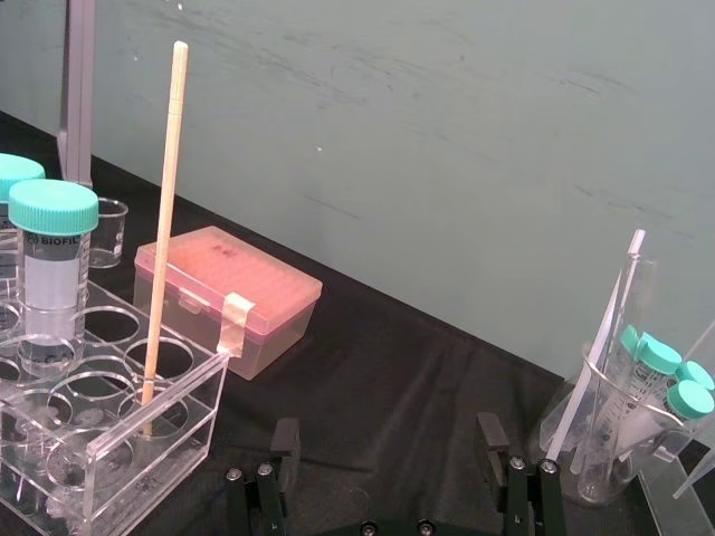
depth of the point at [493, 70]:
637 mm.
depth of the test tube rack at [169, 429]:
223 mm.
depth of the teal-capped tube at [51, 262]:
199 mm.
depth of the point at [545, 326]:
728 mm.
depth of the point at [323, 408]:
316 mm.
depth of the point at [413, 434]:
322 mm.
